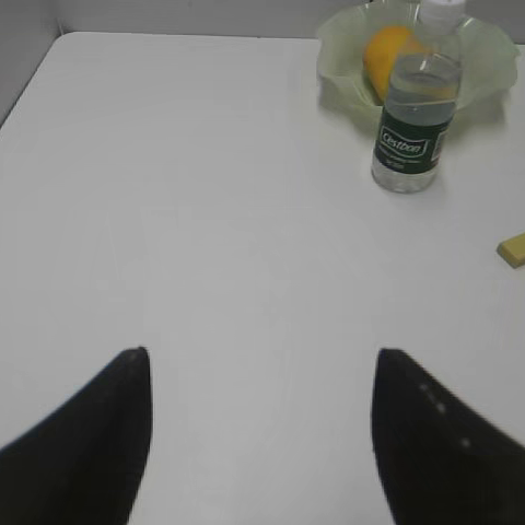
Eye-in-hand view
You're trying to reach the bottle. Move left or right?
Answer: right
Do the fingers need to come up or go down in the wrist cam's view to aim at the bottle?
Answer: up
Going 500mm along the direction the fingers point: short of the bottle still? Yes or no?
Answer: No
